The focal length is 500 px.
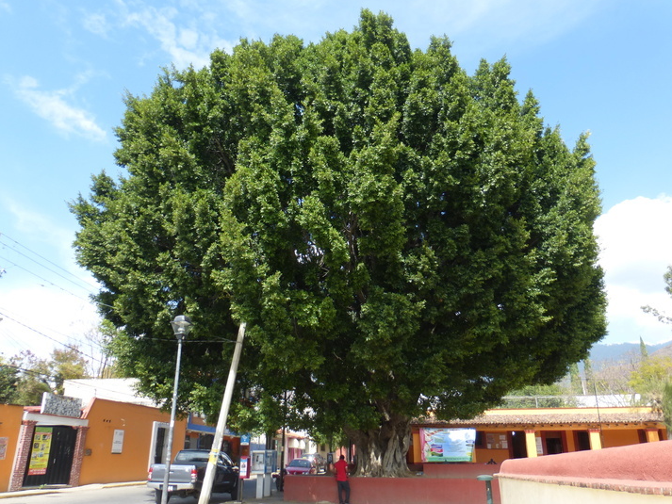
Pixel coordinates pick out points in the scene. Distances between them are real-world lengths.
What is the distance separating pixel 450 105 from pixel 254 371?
30.8 ft

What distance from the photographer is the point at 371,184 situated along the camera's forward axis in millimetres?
11266

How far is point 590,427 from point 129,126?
26.8 m

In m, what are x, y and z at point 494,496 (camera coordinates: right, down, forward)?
(4.80, 7.43, 15.19)

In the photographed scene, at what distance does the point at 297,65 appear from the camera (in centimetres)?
1492

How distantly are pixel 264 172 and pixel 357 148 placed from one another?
99.9 inches

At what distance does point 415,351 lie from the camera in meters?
13.8

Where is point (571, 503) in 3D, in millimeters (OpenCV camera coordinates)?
(2679, 2864, 5719)

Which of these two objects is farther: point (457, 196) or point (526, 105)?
point (526, 105)

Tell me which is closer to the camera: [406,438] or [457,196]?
[457,196]

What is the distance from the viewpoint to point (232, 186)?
12215 mm

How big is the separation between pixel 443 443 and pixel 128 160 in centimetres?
1934

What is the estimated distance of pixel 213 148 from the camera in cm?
1536

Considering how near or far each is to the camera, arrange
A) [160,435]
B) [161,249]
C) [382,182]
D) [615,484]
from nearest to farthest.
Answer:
[615,484] < [382,182] < [161,249] < [160,435]

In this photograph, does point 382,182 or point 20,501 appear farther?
point 20,501

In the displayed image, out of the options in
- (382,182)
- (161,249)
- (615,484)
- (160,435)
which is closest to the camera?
(615,484)

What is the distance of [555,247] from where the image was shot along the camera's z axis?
13272mm

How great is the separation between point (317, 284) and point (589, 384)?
57.5m

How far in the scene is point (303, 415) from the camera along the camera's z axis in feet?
48.9

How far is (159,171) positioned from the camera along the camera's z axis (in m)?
14.3

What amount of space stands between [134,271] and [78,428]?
13721 millimetres

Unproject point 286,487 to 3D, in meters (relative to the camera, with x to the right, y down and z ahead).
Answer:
(-1.58, 7.56, 15.92)

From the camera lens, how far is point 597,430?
27017mm
